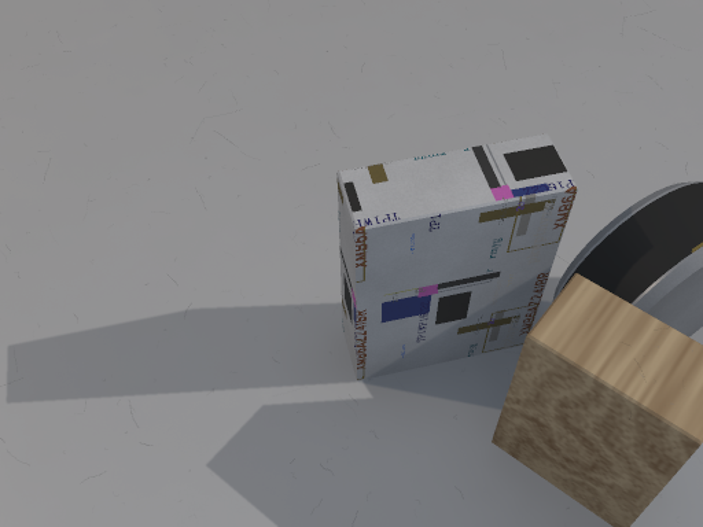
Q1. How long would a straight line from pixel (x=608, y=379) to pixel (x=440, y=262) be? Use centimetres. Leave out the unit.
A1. 7.2

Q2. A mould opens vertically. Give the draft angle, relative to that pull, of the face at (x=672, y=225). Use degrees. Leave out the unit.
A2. 78

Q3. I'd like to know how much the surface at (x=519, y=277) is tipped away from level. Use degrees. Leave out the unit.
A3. 90

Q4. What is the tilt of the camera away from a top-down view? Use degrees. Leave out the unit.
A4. 36

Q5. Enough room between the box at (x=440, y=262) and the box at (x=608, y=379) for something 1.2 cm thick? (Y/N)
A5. Y

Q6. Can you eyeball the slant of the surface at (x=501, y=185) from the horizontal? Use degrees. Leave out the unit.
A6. 0

